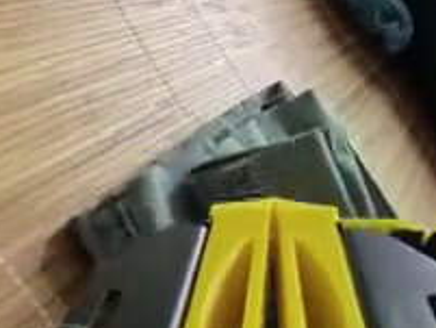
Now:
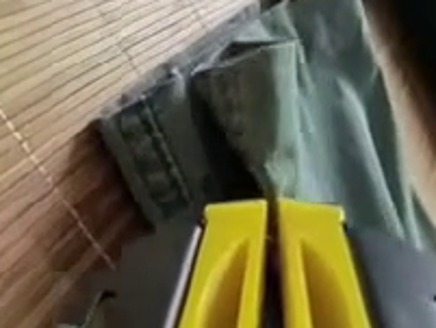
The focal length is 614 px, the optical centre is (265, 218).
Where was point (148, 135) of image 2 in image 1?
[122, 229]
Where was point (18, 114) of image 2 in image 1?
out of view
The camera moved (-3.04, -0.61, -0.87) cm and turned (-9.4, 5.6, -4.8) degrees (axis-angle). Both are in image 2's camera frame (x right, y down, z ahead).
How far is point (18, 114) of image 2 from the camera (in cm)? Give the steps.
In image 1: out of view, so can't triangulate
Estimated depth ≈ 19.4 cm
